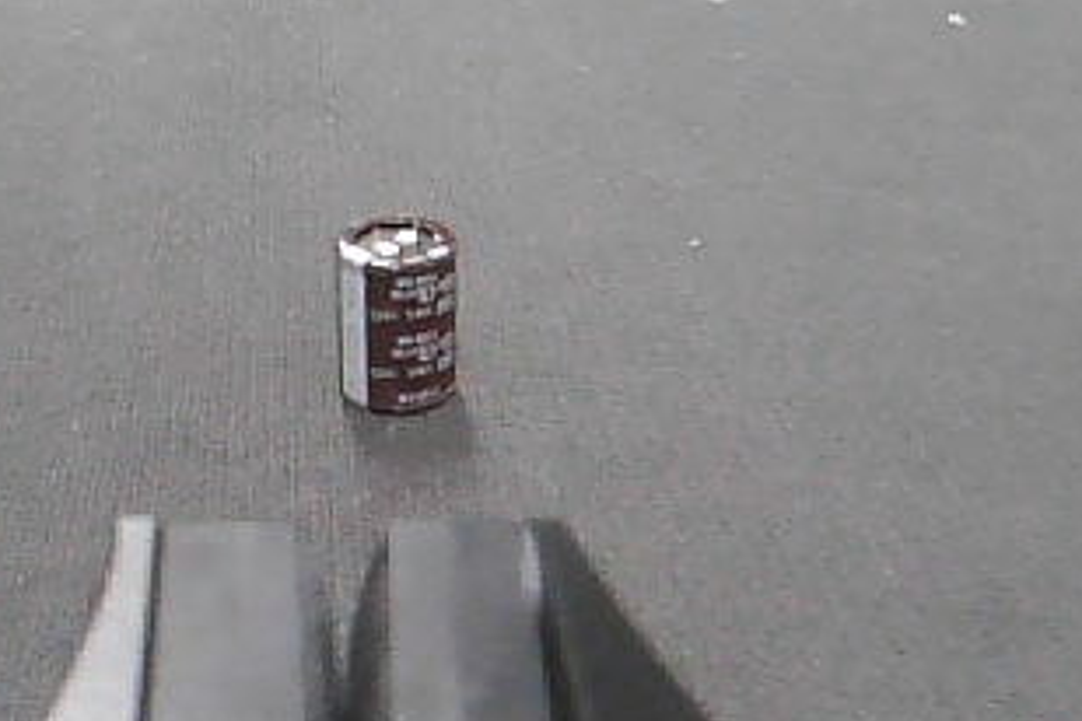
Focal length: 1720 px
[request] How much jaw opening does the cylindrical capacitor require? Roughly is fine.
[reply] 28 millimeters
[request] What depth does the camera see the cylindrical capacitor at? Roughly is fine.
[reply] 419 millimeters
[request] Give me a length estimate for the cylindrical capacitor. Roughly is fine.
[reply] 49 millimeters
